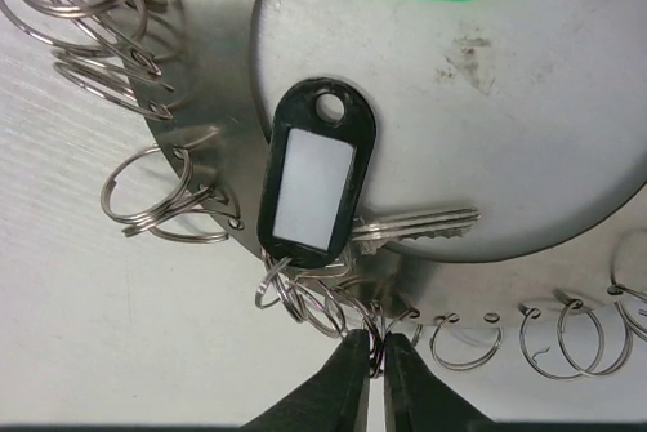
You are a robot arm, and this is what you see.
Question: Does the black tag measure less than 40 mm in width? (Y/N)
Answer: Y

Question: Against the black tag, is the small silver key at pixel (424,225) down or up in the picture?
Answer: Down

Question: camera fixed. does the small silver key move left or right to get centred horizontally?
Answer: Left

